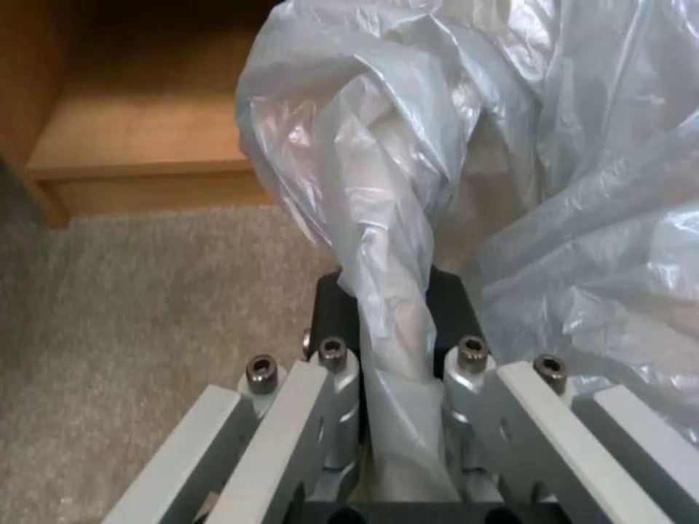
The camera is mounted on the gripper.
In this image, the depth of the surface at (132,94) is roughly 0.398 metres.
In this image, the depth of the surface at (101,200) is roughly 0.395 metres.
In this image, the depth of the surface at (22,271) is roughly 0.375 metres.
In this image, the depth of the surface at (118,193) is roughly 0.391 metres.
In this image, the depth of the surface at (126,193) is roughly 0.392 metres.
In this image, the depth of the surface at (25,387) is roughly 0.329 metres.
